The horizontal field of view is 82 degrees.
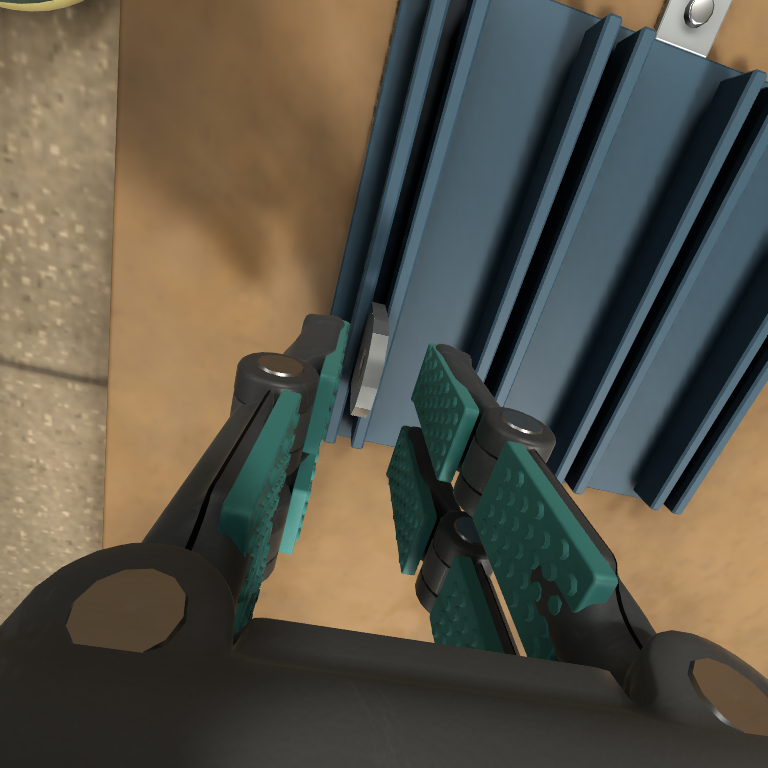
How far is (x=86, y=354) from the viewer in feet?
3.58

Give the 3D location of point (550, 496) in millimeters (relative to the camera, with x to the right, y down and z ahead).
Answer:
(27, 18, 71)

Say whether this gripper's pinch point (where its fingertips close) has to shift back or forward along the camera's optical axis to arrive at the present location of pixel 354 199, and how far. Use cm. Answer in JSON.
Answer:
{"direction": "forward", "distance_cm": 6.2}

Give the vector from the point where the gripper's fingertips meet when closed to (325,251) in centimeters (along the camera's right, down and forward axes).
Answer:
(-2.2, -7.3, 7.0)

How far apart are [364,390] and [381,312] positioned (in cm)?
4.0

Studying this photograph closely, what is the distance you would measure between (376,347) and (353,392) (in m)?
0.03

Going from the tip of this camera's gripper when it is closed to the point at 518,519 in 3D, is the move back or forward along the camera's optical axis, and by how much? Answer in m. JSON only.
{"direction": "back", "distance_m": 0.053}

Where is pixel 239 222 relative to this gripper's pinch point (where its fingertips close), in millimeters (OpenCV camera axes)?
(-59, -84, 64)

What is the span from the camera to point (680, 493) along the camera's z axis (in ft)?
0.78

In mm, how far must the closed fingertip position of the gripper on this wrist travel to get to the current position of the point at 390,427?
103

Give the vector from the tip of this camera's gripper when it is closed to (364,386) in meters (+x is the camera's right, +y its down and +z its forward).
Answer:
(-0.003, -0.012, 0.030)

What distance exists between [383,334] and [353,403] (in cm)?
3.1

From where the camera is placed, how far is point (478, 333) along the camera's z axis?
0.21m

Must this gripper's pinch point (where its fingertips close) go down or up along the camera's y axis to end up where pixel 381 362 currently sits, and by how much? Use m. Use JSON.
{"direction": "up", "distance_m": 0.021}

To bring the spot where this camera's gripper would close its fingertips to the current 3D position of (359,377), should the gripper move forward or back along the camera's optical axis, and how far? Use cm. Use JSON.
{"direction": "forward", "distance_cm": 5.3}

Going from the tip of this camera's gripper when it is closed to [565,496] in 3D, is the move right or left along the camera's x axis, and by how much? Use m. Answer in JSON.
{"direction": "right", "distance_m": 0.034}

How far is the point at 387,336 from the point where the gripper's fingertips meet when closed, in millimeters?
46

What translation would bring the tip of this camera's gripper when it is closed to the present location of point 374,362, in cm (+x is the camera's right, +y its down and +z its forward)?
(0.1, -2.1, 2.9)

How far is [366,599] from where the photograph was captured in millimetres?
284

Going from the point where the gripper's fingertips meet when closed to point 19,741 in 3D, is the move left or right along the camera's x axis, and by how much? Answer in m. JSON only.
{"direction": "left", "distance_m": 0.016}
